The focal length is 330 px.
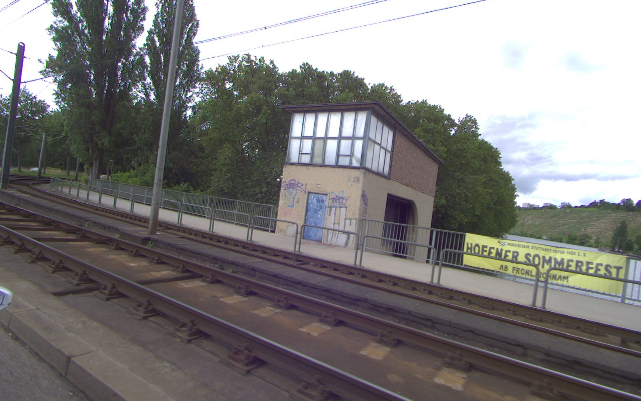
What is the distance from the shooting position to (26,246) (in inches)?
221

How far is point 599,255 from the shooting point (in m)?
8.99

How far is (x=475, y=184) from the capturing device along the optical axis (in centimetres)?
5276

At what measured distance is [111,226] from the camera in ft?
27.8

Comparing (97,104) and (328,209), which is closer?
(328,209)

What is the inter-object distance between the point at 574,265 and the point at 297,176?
10.0m

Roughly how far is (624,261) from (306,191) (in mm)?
10374

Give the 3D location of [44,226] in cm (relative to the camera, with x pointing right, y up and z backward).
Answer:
(-736, -42, -876)

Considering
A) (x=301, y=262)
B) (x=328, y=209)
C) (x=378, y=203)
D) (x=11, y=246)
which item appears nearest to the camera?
(x=11, y=246)

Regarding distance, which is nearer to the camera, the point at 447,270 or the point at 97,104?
the point at 447,270

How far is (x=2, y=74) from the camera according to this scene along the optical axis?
614 inches

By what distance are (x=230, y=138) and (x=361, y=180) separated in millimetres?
28075

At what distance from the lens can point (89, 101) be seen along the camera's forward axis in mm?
33409

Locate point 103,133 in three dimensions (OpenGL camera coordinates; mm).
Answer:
(-23678, 7967, -35782)

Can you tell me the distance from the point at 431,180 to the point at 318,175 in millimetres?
10795

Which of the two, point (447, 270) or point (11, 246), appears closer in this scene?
point (11, 246)

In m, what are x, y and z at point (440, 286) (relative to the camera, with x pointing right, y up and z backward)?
(2.90, -1.81, -8.04)

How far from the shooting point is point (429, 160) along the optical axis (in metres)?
20.7

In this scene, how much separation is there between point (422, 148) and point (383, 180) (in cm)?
573

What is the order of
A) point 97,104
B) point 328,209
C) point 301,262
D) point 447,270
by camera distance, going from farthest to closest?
point 97,104
point 328,209
point 447,270
point 301,262

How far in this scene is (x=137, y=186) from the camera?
23.6 m

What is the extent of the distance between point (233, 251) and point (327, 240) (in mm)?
6114

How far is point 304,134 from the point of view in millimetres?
14376
